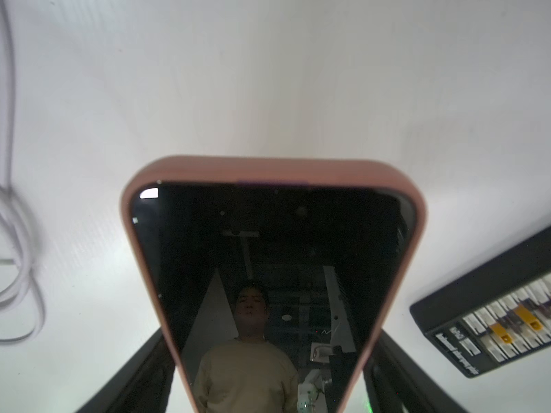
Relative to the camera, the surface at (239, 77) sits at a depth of 10.1 cm.
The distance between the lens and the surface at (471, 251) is 14.7 cm.
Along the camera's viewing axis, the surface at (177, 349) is 7.7 cm out.
